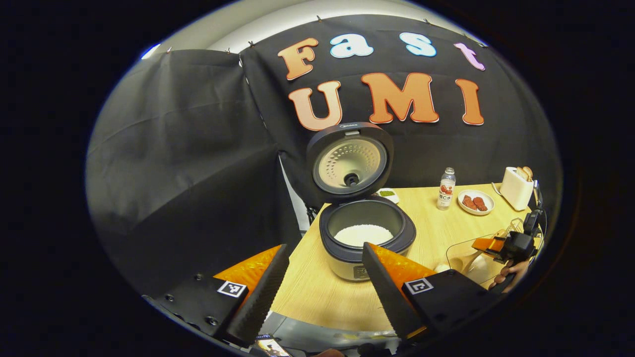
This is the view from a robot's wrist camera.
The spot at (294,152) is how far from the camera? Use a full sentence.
The spot at (294,152) appears at a camera distance of 107.2 centimeters.

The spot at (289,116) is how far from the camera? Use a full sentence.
The spot at (289,116) appears at a camera distance of 93.3 centimeters.

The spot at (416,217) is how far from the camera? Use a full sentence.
The spot at (416,217) appears at a camera distance of 52.8 centimeters.

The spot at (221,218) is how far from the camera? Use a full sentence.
The spot at (221,218) appears at a camera distance of 63.2 centimeters.

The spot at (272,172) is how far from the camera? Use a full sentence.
The spot at (272,172) appears at a camera distance of 102.5 centimeters.

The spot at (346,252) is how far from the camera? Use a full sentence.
The spot at (346,252) appears at a camera distance of 30.6 centimeters.

